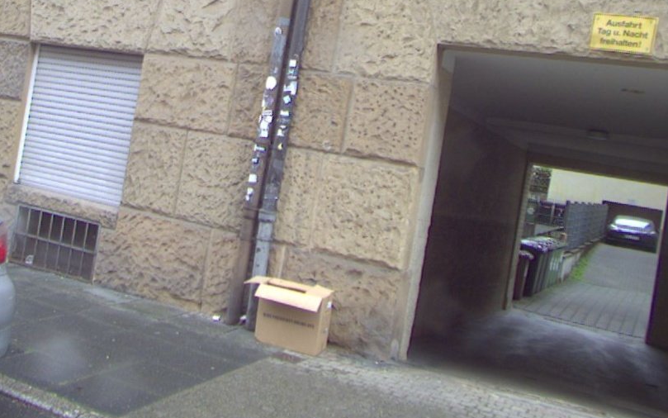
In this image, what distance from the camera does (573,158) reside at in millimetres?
15103

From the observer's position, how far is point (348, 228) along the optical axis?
6.56 meters

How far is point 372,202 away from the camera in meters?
6.49

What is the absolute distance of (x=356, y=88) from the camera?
6576mm

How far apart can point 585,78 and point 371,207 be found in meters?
2.10

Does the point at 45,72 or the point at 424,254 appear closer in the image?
the point at 424,254

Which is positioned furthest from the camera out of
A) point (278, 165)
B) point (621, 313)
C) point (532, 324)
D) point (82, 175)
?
point (621, 313)

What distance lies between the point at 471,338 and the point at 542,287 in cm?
815

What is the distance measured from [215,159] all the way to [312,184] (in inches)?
36.0

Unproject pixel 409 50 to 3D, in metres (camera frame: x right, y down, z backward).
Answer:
(0.56, -1.18, -6.42)

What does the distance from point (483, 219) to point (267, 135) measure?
616 cm

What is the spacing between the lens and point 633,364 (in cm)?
1177

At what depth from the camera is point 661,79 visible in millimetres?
6592

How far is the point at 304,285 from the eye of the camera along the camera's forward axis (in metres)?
6.61

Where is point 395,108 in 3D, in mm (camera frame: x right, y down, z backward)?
(458, -753, -6449)

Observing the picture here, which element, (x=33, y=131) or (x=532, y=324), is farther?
(x=532, y=324)

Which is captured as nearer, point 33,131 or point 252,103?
point 252,103

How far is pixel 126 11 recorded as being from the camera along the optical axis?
288 inches

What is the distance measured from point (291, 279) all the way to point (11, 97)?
3499mm

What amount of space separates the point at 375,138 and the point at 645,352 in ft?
29.0

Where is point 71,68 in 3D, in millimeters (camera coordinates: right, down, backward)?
(-2584, -1336, -7713)

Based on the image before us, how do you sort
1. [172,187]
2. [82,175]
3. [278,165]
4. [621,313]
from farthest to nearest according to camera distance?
[621,313]
[82,175]
[172,187]
[278,165]

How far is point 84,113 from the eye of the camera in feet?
25.0
